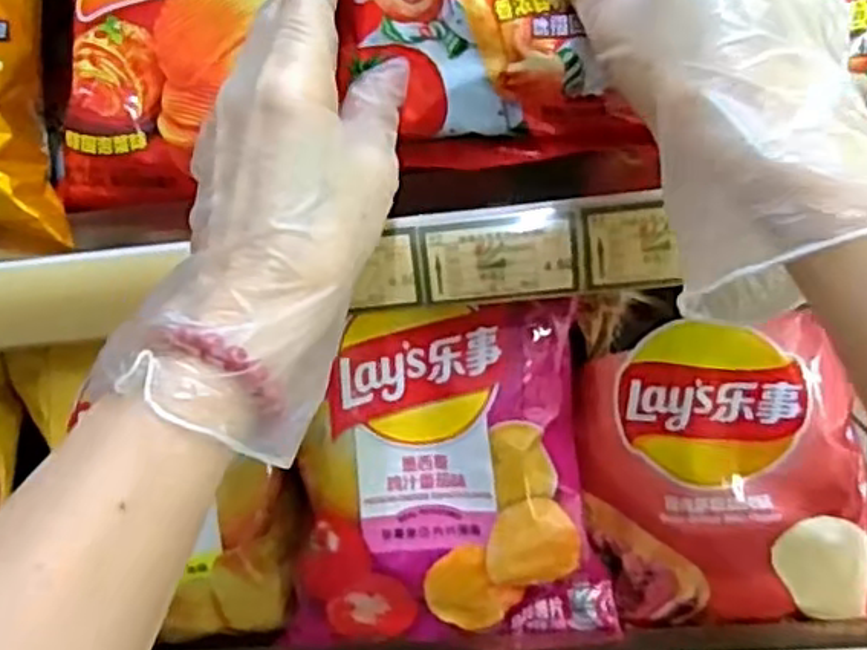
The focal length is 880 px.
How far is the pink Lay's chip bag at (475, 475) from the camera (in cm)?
42.1
